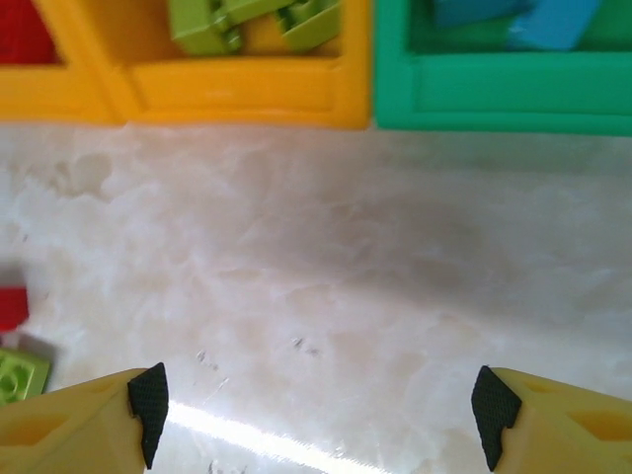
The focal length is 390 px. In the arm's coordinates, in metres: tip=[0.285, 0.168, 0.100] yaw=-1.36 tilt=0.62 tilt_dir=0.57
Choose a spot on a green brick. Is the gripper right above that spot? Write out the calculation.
Green brick: at (20, 375)
Going straight down, the gripper lands at: (364, 340)
Error right in the image ≈ -0.186 m
Error up in the image ≈ -0.023 m
Image right, in the arm's axes = (cos(yaw), sin(yaw)) = (cos(-1.36), sin(-1.36)) = (0.209, -0.978)
Image up, in the arm's axes = (-sin(yaw), cos(yaw)) = (0.978, 0.209)
Move = error right × image right + error up × image up = -0.186 × (0.209, -0.978) + (-0.023) × (0.978, 0.209) = (-0.061, 0.177) m
Goal = tip + move = (0.285, 0.168) + (-0.061, 0.177) = (0.224, 0.345) m
Distance to move = √((-0.061)² + 0.177²) = 0.187 m
Lined up (within 0.02 m)? 0.187 ≥ 0.02, so no
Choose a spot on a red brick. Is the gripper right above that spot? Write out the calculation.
Red brick: at (12, 307)
Going straight down, the gripper lands at: (364, 340)
Error right in the image ≈ -0.195 m
Error up in the image ≈ 0.014 m
Image right, in the arm's axes = (cos(yaw), sin(yaw)) = (cos(-1.36), sin(-1.36)) = (0.209, -0.978)
Image up, in the arm's axes = (-sin(yaw), cos(yaw)) = (0.978, 0.209)
Move = error right × image right + error up × image up = -0.195 × (0.209, -0.978) + 0.014 × (0.978, 0.209) = (-0.027, 0.194) m
Goal = tip + move = (0.285, 0.168) + (-0.027, 0.194) = (0.258, 0.362) m
Distance to move = √((-0.027)² + 0.194²) = 0.196 m
Lined up (within 0.02 m)? 0.196 ≥ 0.02, so no
